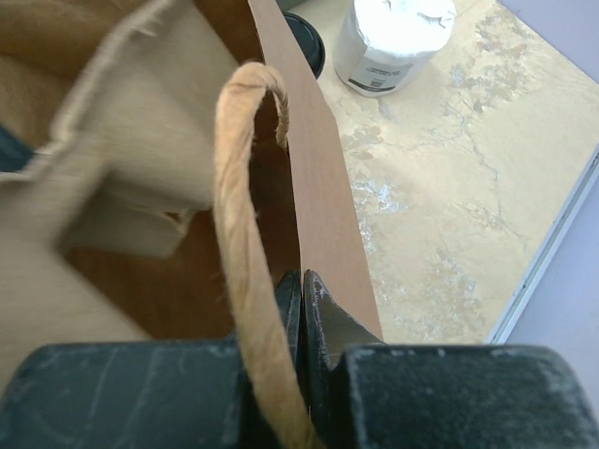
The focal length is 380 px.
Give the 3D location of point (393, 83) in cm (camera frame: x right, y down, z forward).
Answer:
(11.8, -17.6, 47.6)

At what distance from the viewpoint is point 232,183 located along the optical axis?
76 millimetres

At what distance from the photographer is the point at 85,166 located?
0.104 meters

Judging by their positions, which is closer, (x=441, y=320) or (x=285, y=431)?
(x=285, y=431)

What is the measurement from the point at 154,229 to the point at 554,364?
0.138 m

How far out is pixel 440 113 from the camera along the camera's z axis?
52.4 centimetres

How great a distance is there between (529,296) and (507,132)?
236mm

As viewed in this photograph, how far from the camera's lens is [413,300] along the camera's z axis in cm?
48.1

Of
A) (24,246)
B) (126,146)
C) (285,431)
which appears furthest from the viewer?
(126,146)

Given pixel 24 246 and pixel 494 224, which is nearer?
pixel 24 246

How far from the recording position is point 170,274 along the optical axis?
0.835ft

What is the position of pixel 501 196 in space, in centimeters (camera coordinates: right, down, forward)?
(28.1, -3.8, 52.1)

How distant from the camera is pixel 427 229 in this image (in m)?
0.497

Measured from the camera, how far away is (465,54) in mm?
543

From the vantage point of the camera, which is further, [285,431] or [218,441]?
[285,431]

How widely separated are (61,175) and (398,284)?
0.435 metres

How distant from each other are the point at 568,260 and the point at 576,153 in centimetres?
16.0

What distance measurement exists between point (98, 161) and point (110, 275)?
0.131 meters

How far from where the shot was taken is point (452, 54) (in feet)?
1.771

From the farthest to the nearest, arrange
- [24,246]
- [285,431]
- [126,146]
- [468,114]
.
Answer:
[468,114]
[126,146]
[24,246]
[285,431]

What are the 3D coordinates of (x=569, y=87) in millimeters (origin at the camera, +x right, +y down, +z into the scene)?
(407, -206, 562)

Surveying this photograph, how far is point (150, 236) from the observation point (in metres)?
0.146

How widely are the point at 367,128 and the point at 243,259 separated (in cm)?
46.5
